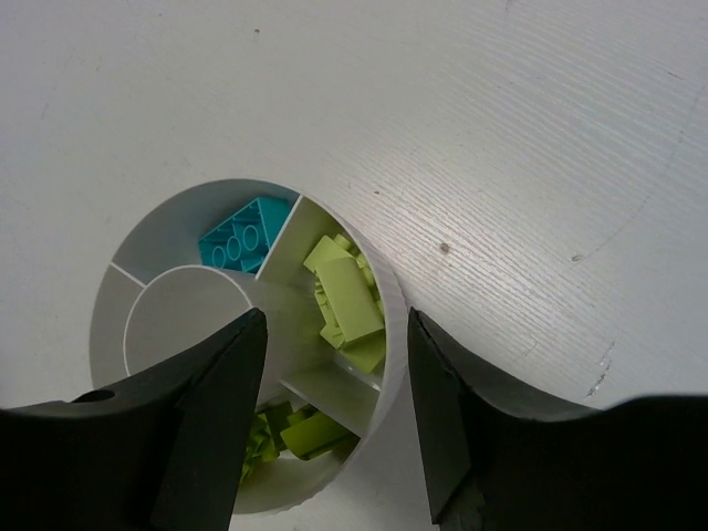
the spot at pixel (179,131) depth estimate (cm): 31.9
camera range to the spot at pixel (542,352) (cm): 24.3
lens-to-spot at pixel (631,45) distance (cm): 24.6
dist the spot at pixel (651,342) to the spot at pixel (631,45) (cm): 16.8
the spot at pixel (651,342) depth estimate (cm): 23.0
the spot at pixel (393,230) distance from viewpoint (cm): 27.1
Distance (the spot at pixel (196,143), the spot at pixel (284,124)) (cm): 7.0
the spot at pixel (196,143) camera depth (cm): 31.5
